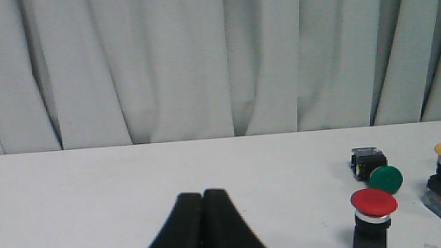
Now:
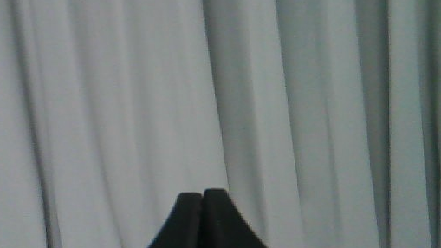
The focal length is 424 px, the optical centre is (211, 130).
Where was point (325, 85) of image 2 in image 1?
out of view
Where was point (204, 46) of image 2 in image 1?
out of view
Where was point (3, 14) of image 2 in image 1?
out of view
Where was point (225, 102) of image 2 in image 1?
out of view
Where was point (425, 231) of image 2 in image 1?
[424, 62]
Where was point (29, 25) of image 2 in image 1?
out of view
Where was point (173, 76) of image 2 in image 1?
out of view
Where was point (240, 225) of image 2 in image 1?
on the gripper
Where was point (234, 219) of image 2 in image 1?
on the gripper
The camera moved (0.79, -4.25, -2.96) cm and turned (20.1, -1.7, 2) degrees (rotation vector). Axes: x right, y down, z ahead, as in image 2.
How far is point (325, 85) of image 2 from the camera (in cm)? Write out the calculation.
In image 1: out of view, so can't triangulate
Estimated depth ~ 63.6 cm
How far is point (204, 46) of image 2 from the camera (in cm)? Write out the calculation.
In image 1: out of view, so can't triangulate
Estimated depth ~ 61.6 cm
